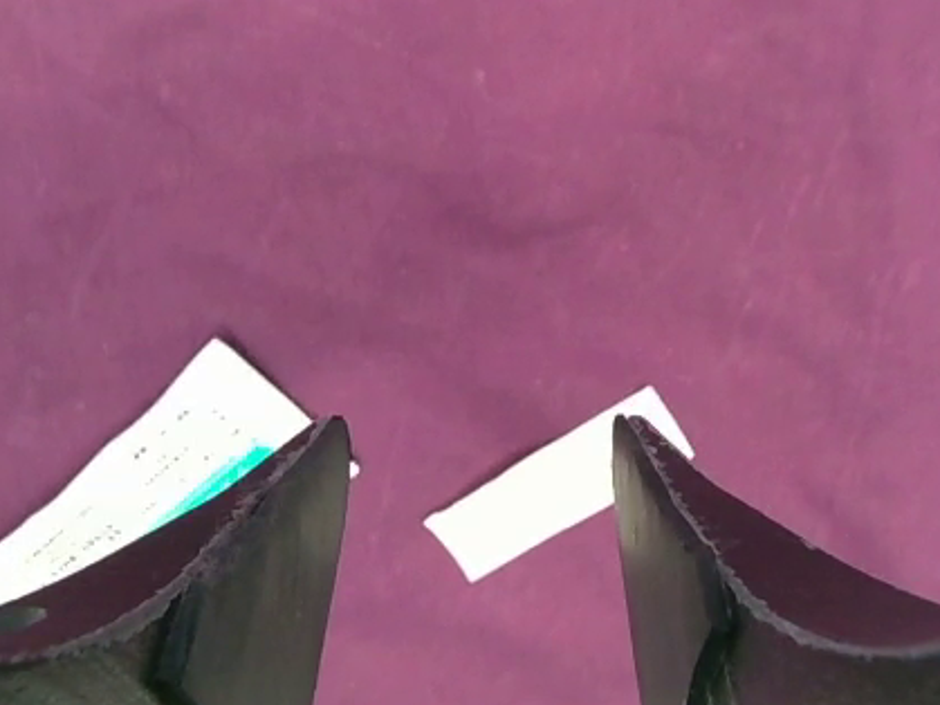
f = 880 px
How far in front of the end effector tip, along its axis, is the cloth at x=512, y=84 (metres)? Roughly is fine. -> 0.09 metres
